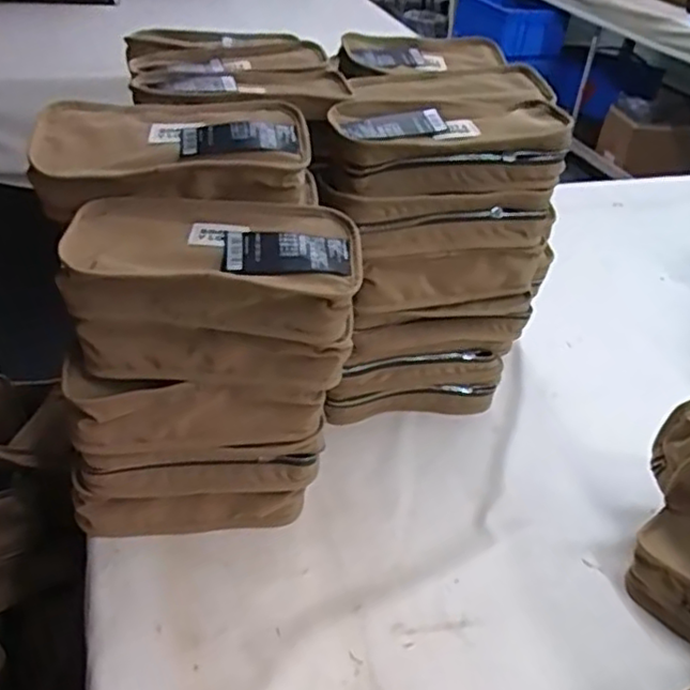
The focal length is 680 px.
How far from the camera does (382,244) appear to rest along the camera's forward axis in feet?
1.798

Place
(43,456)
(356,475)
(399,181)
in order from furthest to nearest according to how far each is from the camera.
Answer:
(43,456), (356,475), (399,181)

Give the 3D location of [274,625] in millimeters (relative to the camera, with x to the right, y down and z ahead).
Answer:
(-52, 205, 498)

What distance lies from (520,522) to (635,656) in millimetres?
130

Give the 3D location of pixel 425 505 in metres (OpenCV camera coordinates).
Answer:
(0.071, 0.141, 0.603)

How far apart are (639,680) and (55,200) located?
1.777ft

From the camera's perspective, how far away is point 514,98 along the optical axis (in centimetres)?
61.3

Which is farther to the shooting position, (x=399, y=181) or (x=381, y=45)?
(x=381, y=45)

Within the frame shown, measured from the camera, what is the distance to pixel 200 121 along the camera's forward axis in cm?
50.6

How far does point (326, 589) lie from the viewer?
1.733 feet

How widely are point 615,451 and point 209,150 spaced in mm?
470

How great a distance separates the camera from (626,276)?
37.57 inches

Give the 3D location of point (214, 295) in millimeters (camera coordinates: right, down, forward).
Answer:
(-84, -32, 436)

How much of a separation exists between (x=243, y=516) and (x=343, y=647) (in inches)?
5.26

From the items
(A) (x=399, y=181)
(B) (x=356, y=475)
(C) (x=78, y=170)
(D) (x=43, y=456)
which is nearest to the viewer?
(C) (x=78, y=170)

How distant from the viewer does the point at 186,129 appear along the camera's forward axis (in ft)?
1.624

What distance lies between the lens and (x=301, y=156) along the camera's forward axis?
1.571 ft

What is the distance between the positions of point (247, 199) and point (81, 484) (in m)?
0.252

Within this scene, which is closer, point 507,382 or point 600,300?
point 507,382

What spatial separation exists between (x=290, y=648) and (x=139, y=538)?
15.5 centimetres

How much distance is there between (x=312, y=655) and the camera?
48.4cm

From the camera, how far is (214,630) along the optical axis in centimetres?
49.0
